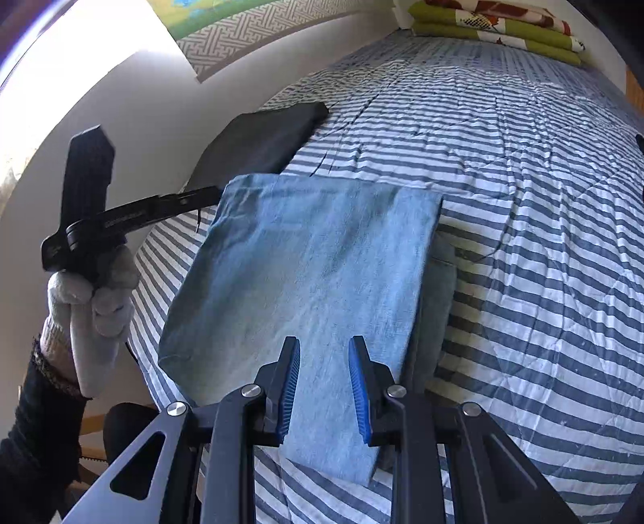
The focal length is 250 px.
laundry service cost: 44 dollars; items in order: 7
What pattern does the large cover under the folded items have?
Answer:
Blue and white stripes
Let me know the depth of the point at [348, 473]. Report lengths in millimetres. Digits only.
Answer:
125
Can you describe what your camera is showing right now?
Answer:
My two gripper fingers are in front of a folded piece of blue fabric on a bed, while a gloved hand on the left holds a black device and more folded fabrics lie further back.
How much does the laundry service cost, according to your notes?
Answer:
44 dollars
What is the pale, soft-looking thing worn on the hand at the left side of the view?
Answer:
It is a light-coloured glove.
